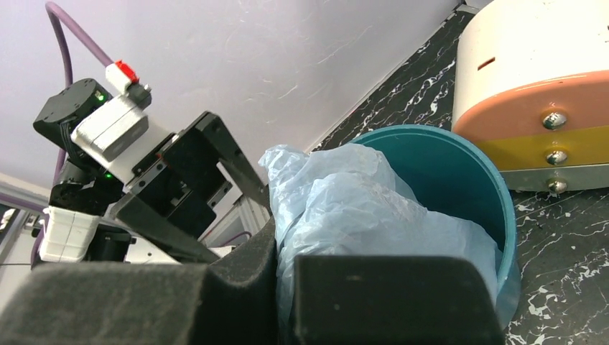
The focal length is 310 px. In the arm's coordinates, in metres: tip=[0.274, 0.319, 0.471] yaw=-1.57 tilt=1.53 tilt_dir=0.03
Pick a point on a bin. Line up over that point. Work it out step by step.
Bin: pixel (451, 175)
Where the gripper would land: (486, 339)
Offset right in the image ~ 0.051 m, ignoring height (the point only appears left of the landing spot because of the viewpoint)
Offset up in the image ~ 0.145 m
Image right, in the arm's axes = (cos(yaw), sin(yaw)) = (cos(-1.57), sin(-1.57)) = (0.001, -1.000)
Image up, in the arm's axes = (-sin(yaw), cos(yaw)) = (1.000, 0.001)
Move = offset right * image right + offset up * image up = 0.051 * (0.001, -1.000) + 0.145 * (1.000, 0.001) = (0.145, -0.051) m
New position = tip + move = (0.274, 0.319) + (0.145, -0.051) = (0.419, 0.268) m
Length of the move = sqrt(0.145**2 + (-0.051)**2) = 0.154 m
Lined up before the move (within 0.02 m)? 0.154 >= 0.02, so no
